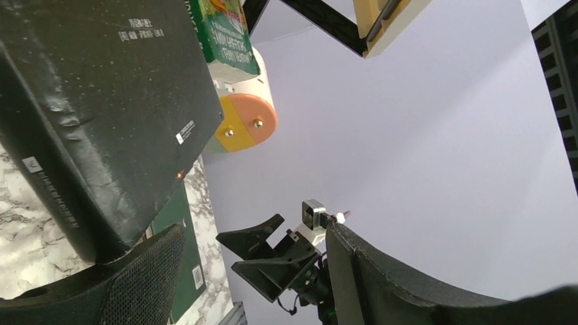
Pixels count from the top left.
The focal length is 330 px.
Is the green book seen at (175, 211) still farther away than 0.33 m along the line the tool tip is pointing? nope
how far is the green book seen at (175, 211) off the gripper centerline, left or right? That's 0.134 m left.
